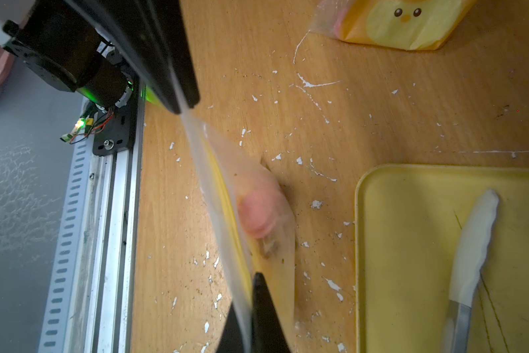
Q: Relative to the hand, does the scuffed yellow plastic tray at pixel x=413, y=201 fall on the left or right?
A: right
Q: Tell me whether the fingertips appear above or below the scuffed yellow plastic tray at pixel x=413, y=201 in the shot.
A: below
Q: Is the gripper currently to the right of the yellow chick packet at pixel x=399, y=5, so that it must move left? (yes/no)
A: no
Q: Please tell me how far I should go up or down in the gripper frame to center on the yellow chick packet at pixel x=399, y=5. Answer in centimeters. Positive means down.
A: -11.9
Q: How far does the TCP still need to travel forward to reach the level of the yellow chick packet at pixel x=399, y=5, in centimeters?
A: 22.6
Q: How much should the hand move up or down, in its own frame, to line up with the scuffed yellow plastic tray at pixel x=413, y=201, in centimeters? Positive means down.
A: 4.0
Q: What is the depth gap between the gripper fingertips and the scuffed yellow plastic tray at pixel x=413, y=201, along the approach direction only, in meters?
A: 0.111
